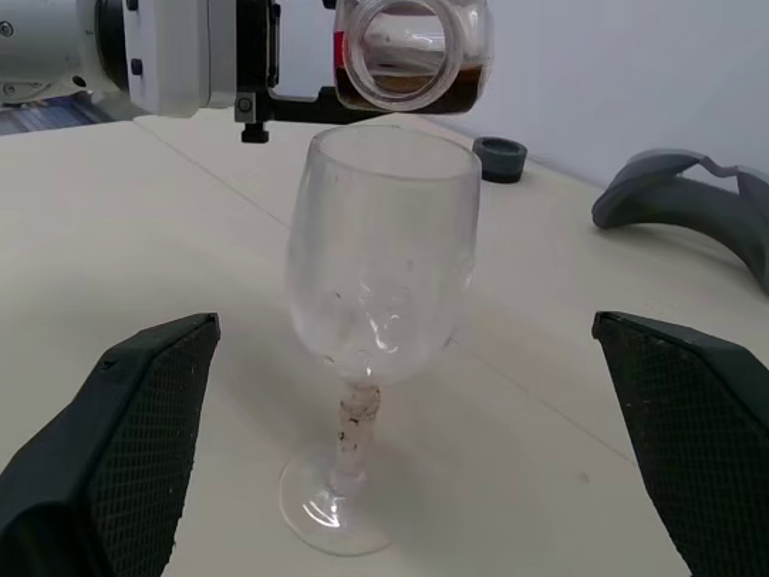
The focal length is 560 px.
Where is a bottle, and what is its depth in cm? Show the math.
Position in the image: (435, 73)
Edges: (334, 48), (492, 48)
Size in pixels = 492 - 334 = 158 px
Actual size ≈ 5.3 cm
Distance = focal length * actual size / size in pixels = 560 * 5.3 / 158 = 18.8 cm
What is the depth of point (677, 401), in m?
0.078
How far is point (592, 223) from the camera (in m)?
0.573
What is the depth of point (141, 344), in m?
0.080
